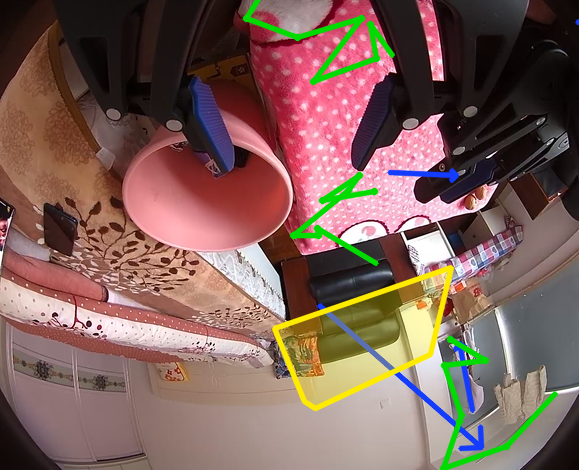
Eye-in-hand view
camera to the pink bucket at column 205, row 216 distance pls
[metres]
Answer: 0.4m.
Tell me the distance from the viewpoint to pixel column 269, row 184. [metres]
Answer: 0.3m.
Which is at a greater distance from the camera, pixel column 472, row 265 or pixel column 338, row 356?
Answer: Pixel column 338, row 356.
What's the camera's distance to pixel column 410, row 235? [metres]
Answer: 1.6m.
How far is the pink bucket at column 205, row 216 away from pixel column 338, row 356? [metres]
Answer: 1.8m.
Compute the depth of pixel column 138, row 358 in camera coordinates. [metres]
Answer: 1.3m.
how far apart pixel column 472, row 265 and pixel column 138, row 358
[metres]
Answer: 2.8m.
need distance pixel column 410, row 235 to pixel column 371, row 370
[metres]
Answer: 1.2m.
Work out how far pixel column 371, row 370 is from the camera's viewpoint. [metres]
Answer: 1.6m.
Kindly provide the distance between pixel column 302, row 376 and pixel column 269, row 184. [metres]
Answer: 1.8m.
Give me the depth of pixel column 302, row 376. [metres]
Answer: 1.6m.
